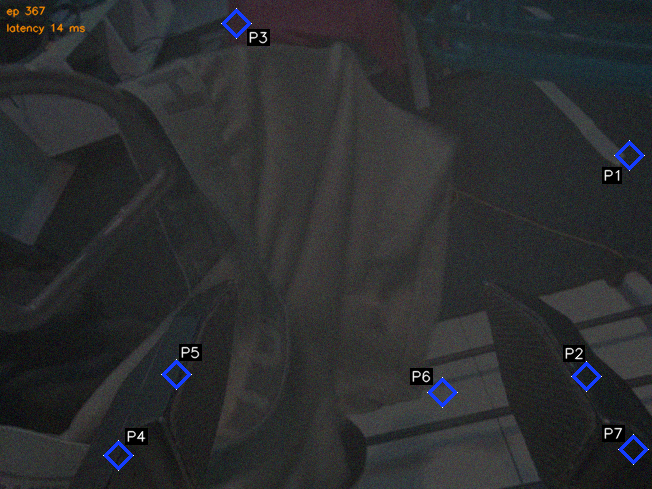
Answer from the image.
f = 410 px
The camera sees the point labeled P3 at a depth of 108.6 centimetres.
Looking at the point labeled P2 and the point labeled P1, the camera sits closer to the point labeled P2.
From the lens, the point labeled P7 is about 7.0 centimetres away.
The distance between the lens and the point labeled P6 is 75.4 centimetres.
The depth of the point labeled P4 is 6.4 centimetres.
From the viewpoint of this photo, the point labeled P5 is 7.4 centimetres away.
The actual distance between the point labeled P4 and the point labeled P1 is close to 116.8 centimetres.
